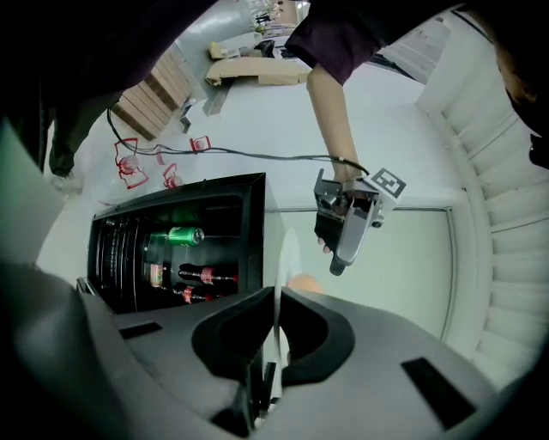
Q1. Taking depth into account, what's the distance between the spot at pixel (389, 258) and the green can at pixel (176, 235)? No need to be exact.
A1. Roughly 116 centimetres

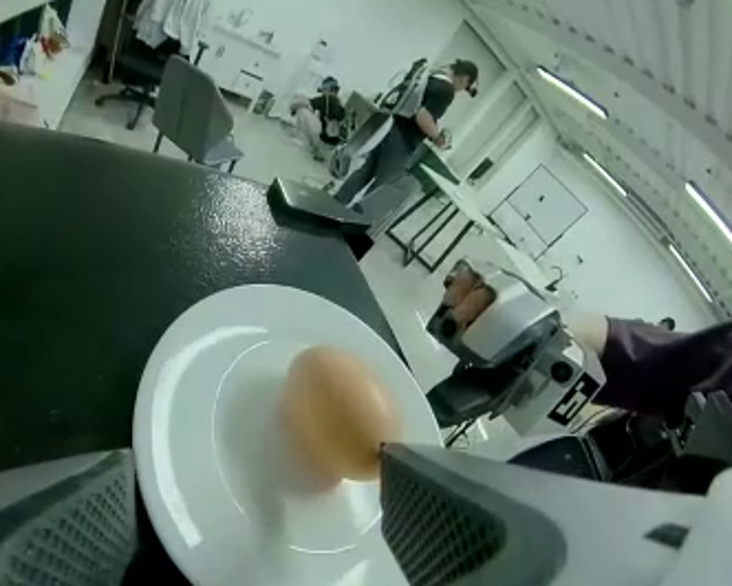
Q2. Taking depth into account, what's the distance between the spot at pixel (190, 98) and the spot at pixel (347, 27)? No need to be exact.
A2. Roughly 340 centimetres

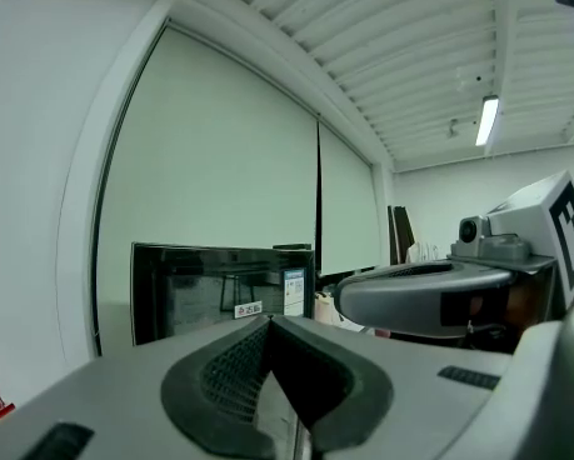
Q3. Taking depth into account, what's the distance between the spot at pixel (254, 198) and the spot at pixel (379, 144)? No need to be exact.
A3. Roughly 285 centimetres

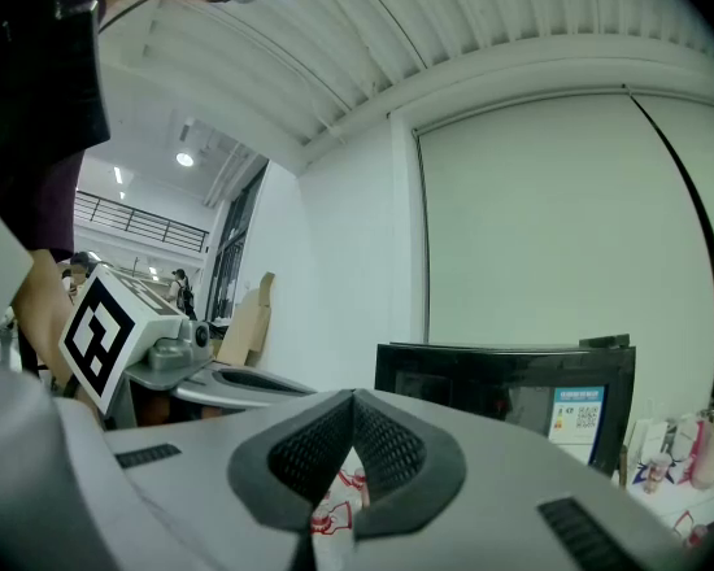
Q4. Taking depth into account, what's the distance between the spot at pixel (297, 148) and the spot at pixel (313, 234)? No need to be exact.
A4. Roughly 104 centimetres

